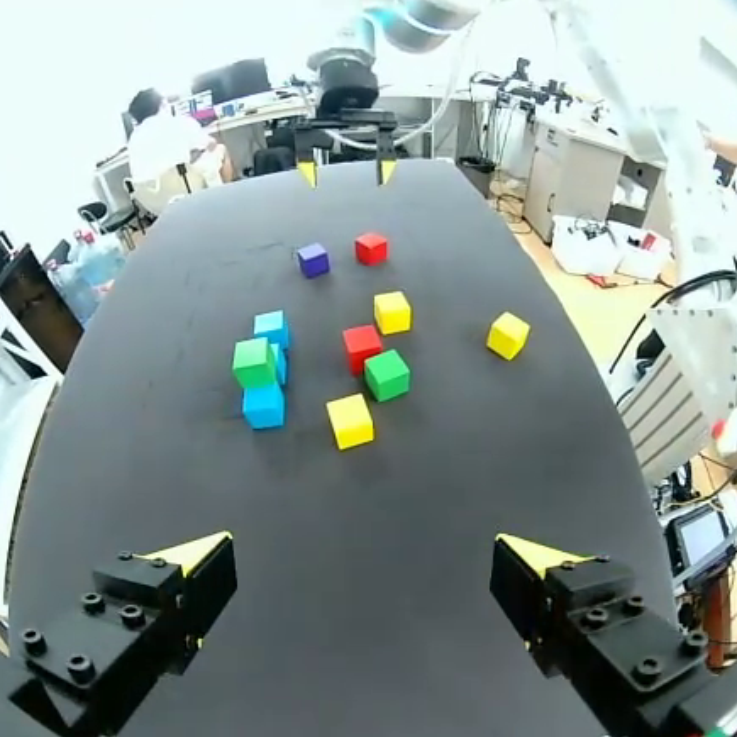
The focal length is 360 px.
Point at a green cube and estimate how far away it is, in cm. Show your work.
Location: (385, 368)
Edge pixels: (379, 354), (397, 396)
Apparent size = √((397 − 379)² + (396 − 354)²) = 46 px
Physical size ≈ 4.1 cm
Distance = focal length × physical size ÷ apparent size = 360 × 4.1 ÷ 46 = 32.1 cm
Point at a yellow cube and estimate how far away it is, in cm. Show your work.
Location: (351, 422)
Edge pixels: (344, 397), (358, 444)
Apparent size = √((358 − 344)² + (444 − 397)²) = 49 px
Physical size ≈ 4.0 cm
Distance = focal length × physical size ÷ apparent size = 360 × 4.0 ÷ 49 = 29.4 cm
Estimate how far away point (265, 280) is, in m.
0.442
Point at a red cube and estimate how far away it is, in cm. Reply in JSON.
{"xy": [363, 341], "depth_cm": 32.8}
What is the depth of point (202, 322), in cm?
40.7
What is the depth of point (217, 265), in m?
0.477
